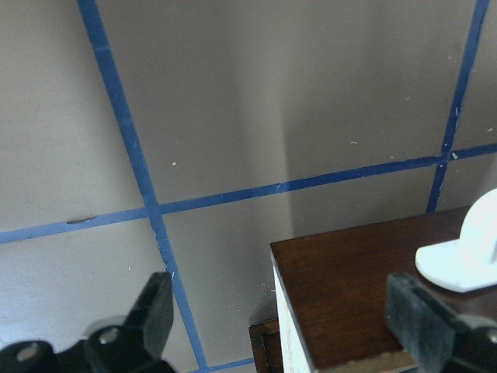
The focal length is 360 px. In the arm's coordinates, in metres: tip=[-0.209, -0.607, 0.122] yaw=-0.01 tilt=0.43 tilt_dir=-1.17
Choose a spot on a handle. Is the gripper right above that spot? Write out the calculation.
Handle: pixel (466, 257)
Spot straight below the gripper: (242, 146)
Error right in the image: about 0.091 m
Error up in the image: about -0.006 m
Image right, in the arm's axes = (cos(yaw), sin(yaw)) = (cos(-0.01), sin(-0.01)) = (1.000, -0.010)
Image up, in the arm's axes = (-sin(yaw), cos(yaw)) = (0.010, 1.000)
Move = error right * image right + error up * image up = 0.091 * (1.000, -0.010) + (-0.006) * (0.010, 1.000) = (0.091, -0.007) m
Goal = tip + move = (-0.209, -0.607) + (0.091, -0.007) = (-0.118, -0.614) m
Length of the move = sqrt(0.091^2 + (-0.007)^2) = 0.091 m
Lined up (within 0.02 m)? 0.091 >= 0.02, so no
